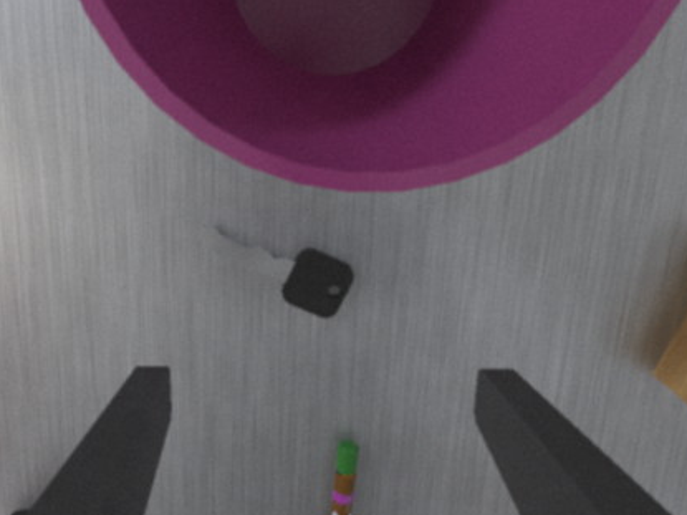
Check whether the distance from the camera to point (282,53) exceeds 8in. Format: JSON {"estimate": false}
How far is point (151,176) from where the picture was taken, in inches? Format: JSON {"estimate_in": 6.7}
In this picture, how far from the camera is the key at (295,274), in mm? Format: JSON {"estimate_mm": 181}
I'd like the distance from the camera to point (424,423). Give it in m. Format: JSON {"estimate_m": 0.205}
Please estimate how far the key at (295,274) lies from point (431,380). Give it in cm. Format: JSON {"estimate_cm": 6.0}
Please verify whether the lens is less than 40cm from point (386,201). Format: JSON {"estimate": true}
